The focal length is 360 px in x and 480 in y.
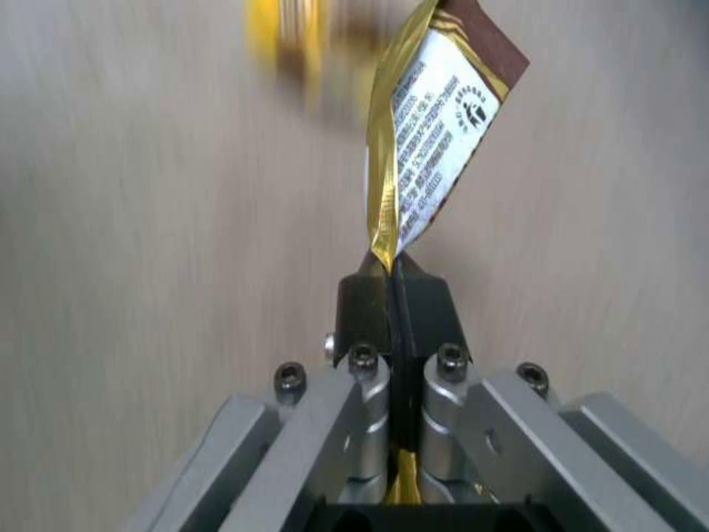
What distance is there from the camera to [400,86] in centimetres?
12.9

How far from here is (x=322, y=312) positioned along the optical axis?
0.637 ft

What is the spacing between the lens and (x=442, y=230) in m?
0.23

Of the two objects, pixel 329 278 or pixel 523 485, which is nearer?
pixel 523 485

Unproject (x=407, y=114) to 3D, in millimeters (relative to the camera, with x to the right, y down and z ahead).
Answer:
(19, -41, 129)

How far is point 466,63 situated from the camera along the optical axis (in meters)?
0.13

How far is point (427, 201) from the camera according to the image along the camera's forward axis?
0.13 m

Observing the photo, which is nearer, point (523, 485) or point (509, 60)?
point (523, 485)

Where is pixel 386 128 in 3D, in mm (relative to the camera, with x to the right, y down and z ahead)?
(12, -38, 131)

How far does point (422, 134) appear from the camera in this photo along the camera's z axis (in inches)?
5.06

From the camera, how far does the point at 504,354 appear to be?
0.20 m

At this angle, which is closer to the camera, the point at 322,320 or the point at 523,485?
the point at 523,485

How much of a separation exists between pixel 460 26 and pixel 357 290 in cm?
8.1

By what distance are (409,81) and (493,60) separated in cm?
3.2

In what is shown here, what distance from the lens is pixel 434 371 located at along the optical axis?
0.09 m

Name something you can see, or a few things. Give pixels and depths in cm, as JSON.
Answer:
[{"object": "gold wrapper", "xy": [436, 141], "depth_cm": 12.9}]

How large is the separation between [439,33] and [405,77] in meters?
0.02

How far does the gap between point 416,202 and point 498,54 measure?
51 millimetres
